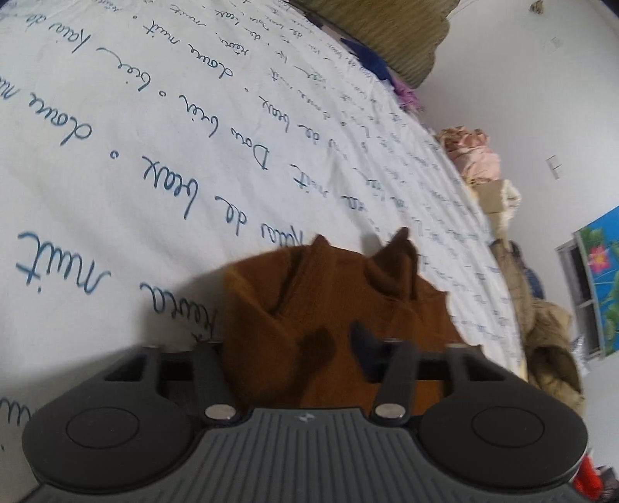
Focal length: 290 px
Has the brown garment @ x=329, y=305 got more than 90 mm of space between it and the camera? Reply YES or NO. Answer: YES
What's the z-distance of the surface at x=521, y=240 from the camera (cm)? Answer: 180.6 cm
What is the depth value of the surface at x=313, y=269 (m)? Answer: 0.168 m
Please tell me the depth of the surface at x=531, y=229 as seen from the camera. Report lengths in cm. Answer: 173.6 cm
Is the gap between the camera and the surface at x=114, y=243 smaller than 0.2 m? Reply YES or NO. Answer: YES
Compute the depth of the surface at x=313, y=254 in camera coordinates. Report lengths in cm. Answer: 17.5 cm
